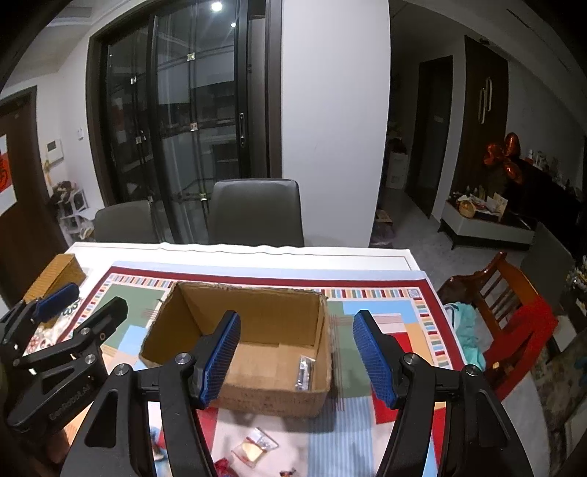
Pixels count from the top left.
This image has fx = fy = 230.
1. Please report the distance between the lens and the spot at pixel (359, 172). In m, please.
1.23 metres
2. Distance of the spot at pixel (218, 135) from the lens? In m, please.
1.23 metres
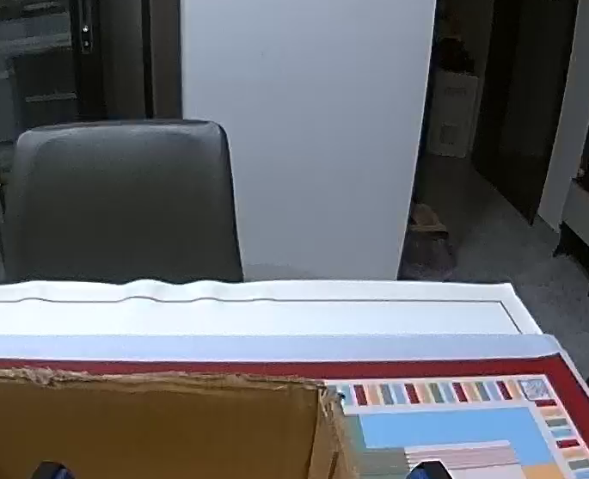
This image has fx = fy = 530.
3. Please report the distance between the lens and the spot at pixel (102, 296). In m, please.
0.56 metres
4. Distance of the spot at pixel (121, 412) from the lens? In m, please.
0.25 metres
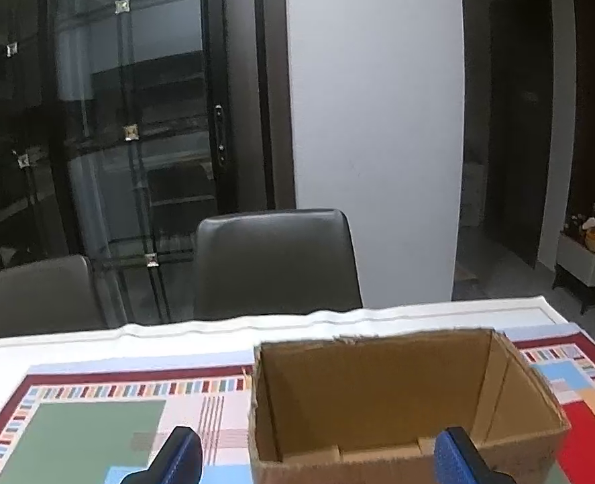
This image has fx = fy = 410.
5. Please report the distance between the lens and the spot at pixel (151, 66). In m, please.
1.34 metres
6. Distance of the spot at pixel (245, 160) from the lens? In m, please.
1.45 metres
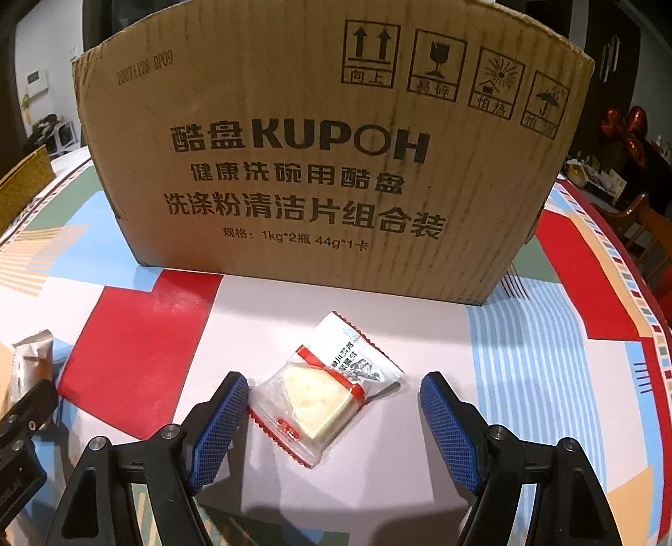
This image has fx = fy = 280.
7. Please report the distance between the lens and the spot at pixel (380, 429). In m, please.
0.10 metres
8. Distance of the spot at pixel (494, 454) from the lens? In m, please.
0.06 metres
